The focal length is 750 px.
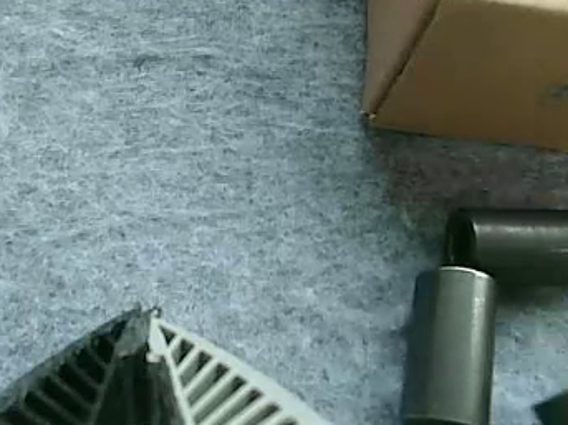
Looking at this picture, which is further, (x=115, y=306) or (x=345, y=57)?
(x=345, y=57)

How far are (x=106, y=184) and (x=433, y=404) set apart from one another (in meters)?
0.090

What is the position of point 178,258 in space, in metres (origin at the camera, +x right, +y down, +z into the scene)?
(-0.025, 0.011, 0.176)

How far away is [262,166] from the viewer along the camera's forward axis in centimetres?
18.9

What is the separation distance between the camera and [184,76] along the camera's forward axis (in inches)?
7.72

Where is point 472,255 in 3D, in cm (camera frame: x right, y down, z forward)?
(4.1, 1.0, 17.2)

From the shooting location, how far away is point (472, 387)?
0.159 m

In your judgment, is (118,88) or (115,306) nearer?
(115,306)

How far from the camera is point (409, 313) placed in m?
0.179

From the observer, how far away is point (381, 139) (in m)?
0.197

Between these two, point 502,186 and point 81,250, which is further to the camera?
point 502,186

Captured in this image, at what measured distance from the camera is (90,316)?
0.167 m

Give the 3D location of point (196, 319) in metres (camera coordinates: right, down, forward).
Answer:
(-0.020, 0.025, 0.170)

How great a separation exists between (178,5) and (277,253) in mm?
77

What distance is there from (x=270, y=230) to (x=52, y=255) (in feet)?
0.173

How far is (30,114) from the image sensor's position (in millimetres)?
186

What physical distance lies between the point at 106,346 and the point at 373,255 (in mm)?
83

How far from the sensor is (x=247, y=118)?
0.635 feet

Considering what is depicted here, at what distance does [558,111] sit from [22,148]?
129mm

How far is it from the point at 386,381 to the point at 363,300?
1.9 cm

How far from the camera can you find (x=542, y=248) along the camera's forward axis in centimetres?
17.4
